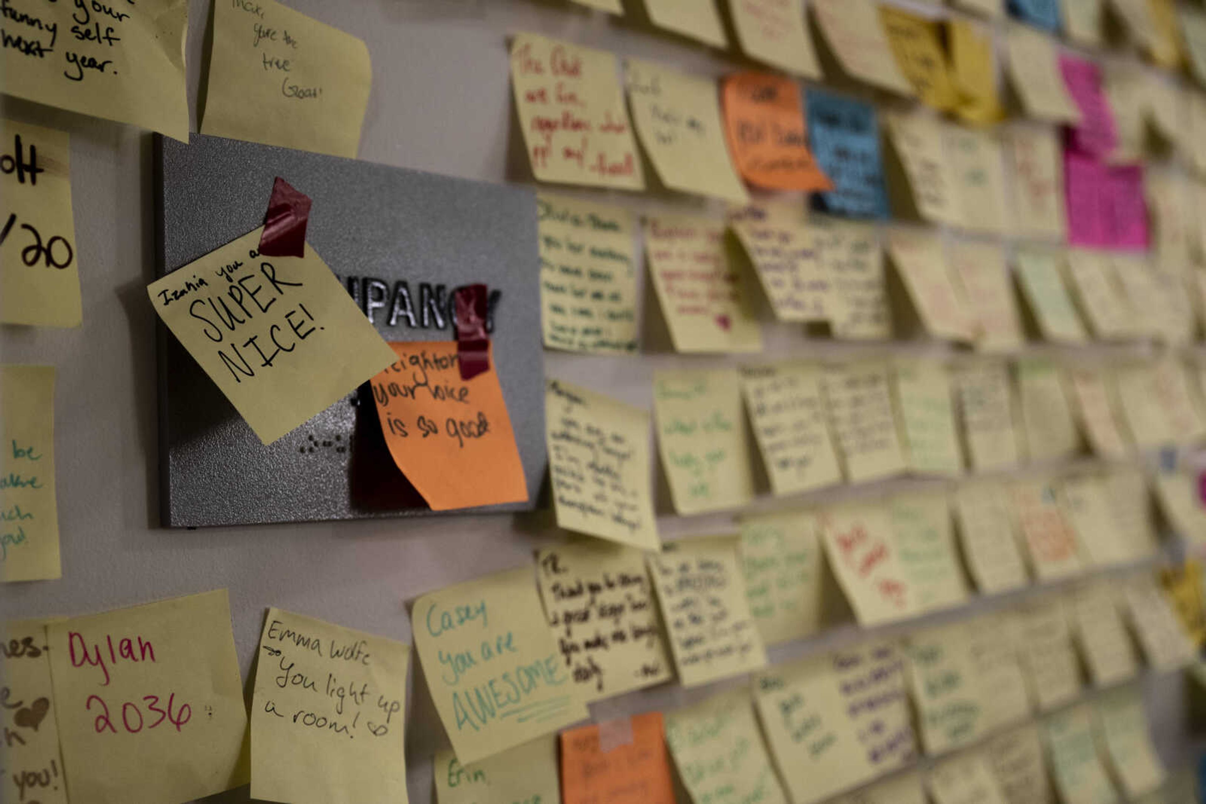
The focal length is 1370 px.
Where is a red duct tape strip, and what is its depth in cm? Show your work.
Pixel: (472, 330)
Edges: (470, 285), (472, 377)
Apparent span = √((472 − 470)² + (377 − 285)²) = 92 px
Actual span ≈ 4.1 cm
Distance from the camera = focal length × actual span ÷ apparent span = 1370 × 4.1 ÷ 92 = 61.1 cm
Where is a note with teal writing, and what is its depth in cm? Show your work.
Pixel: (492, 663)
Edges: (461, 584), (524, 740)
Apparent span = √((524 − 461)² + (740 − 584)²) = 168 px
Actual span ≈ 7.5 cm
Distance from the camera = focal length × actual span ÷ apparent span = 1370 × 7.5 ÷ 168 = 61.2 cm
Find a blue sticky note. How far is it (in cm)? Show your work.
Pixel: (847, 154)
Edges: (830, 93), (865, 217)
Apparent span = √((865 − 830)² + (217 − 93)²) = 129 px
Actual span ≈ 7.4 cm
Distance from the camera = focal length × actual span ÷ apparent span = 1370 × 7.4 ÷ 129 = 78.6 cm
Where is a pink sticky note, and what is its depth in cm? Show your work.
Pixel: (1089, 106)
Edges: (1073, 56), (1102, 156)
Apparent span = √((1102 − 1073)² + (156 − 56)²) = 104 px
Actual span ≈ 7.4 cm
Distance from the camera = focal length × actual span ÷ apparent span = 1370 × 7.4 ÷ 104 = 97.5 cm
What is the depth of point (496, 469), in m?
0.60
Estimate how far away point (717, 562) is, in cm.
70.5
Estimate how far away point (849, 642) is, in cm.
78.1
